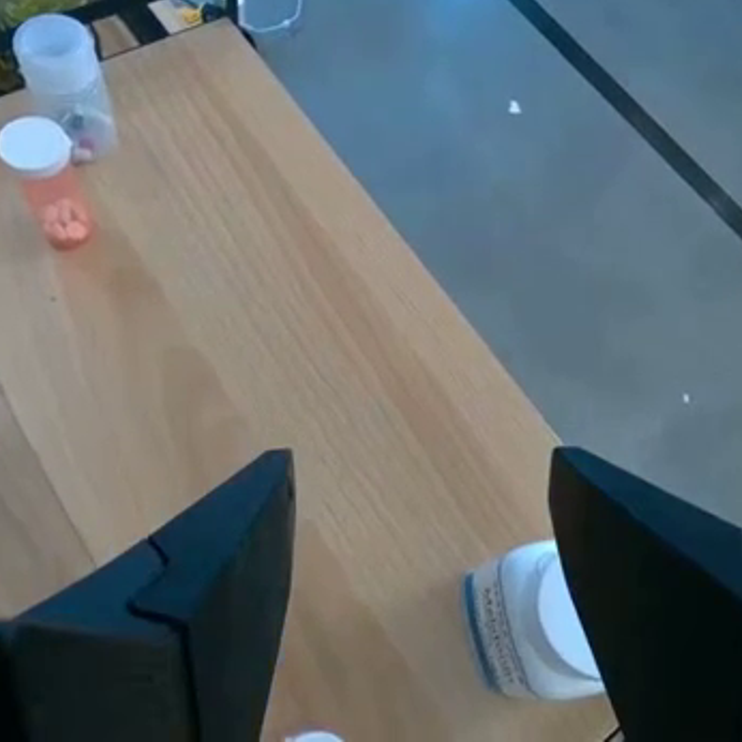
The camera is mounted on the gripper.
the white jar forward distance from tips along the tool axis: 7.1 cm
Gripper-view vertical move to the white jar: down
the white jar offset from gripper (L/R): right: 4.0 cm
